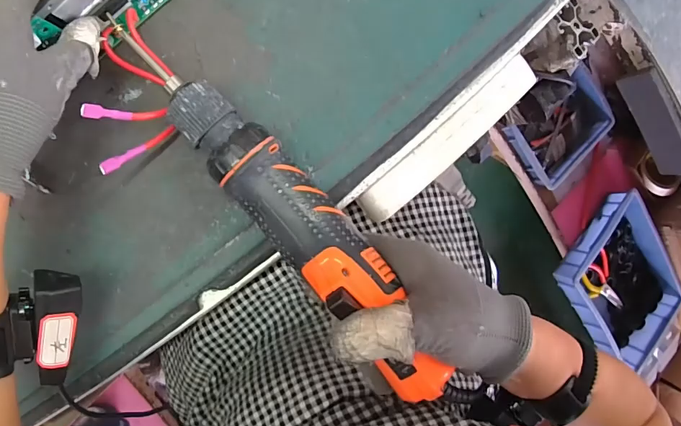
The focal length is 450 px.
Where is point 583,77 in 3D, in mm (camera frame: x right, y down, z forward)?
(437, -215, 658)

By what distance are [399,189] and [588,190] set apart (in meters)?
0.586

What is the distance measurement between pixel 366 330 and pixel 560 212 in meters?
0.637

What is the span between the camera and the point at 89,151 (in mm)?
256

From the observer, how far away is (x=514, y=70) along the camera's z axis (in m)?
0.323

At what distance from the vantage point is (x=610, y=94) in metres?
0.728

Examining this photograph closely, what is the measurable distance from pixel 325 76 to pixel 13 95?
17.8 cm

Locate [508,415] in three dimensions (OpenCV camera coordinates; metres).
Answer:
(0.129, 0.138, 0.278)

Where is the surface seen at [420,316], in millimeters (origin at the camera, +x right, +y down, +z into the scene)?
(42, 50, 215)

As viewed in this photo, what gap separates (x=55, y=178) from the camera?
0.254 meters

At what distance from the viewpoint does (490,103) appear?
32.2 cm

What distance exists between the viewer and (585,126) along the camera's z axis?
0.706m

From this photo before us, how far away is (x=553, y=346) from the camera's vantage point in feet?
0.810

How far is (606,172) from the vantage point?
733mm

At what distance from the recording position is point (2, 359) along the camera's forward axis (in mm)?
172
